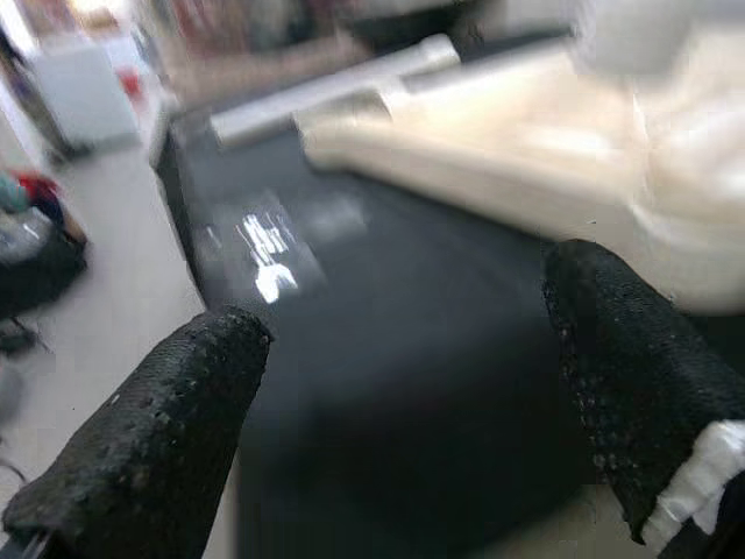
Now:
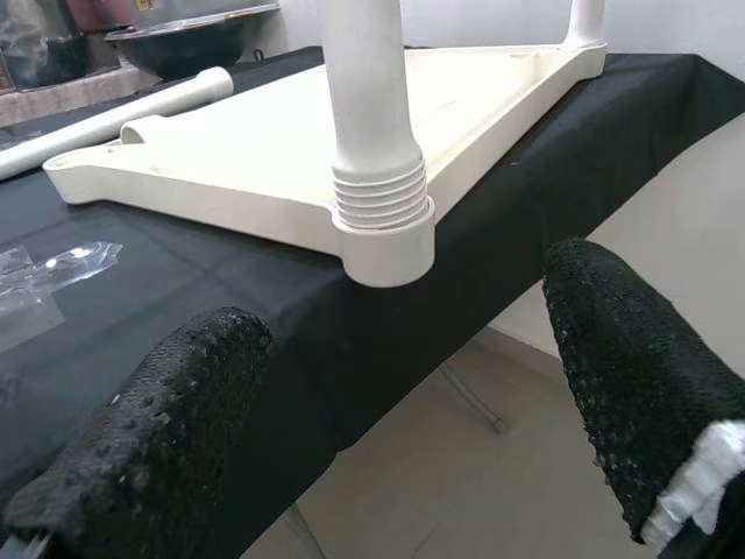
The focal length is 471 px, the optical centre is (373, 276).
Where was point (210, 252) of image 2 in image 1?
[460, 239]
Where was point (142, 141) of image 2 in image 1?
[387, 110]
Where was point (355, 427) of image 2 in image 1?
hidden
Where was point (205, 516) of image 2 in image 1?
on the gripper
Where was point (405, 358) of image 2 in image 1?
hidden
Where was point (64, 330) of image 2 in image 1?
[326, 296]
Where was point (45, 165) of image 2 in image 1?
[300, 129]
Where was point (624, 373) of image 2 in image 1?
on the gripper
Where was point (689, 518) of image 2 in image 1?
on the gripper
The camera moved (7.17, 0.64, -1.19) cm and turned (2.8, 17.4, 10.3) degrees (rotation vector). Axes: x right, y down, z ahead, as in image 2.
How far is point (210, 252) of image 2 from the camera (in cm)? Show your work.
Same point in image 1: (460, 239)
Lens distortion: small
Corrected for the turn = (460, 239) rotated by (-2.8, -17.4, -10.3) degrees = (311, 260)
Disparity in x = 311 - 210 = 101 px
Pixels from centre = 311 - 373 = -62 px
Depth = (focal length * move right - pixels from centre * move ahead) / disparity = (471 * 7.17 - (-62) * (-1.19)) / 101 = (3377.07 - 73.78) / 101 = 3303.29 / 101 = 32.7 cm
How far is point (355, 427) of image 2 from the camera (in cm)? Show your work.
Same point in image 1: hidden, so can't triangulate
Depth ~ 28.5 cm
